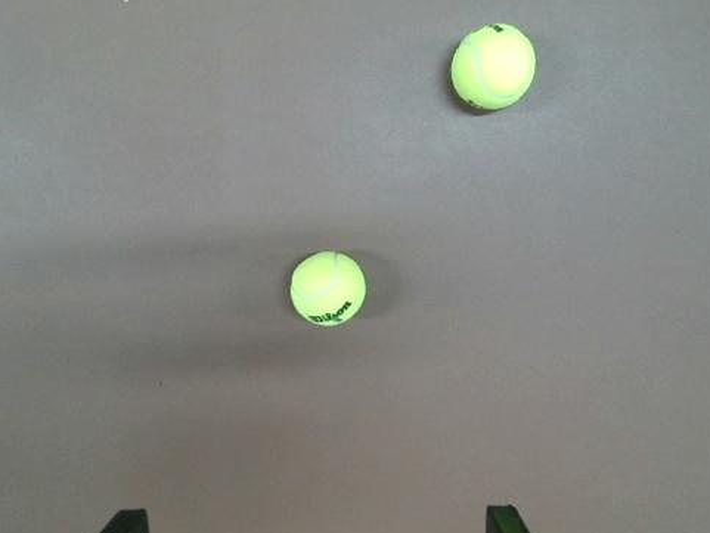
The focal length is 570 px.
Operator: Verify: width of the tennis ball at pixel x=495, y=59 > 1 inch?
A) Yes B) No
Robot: A
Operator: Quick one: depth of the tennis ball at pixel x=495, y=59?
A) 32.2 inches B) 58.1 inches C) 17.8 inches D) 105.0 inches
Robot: C
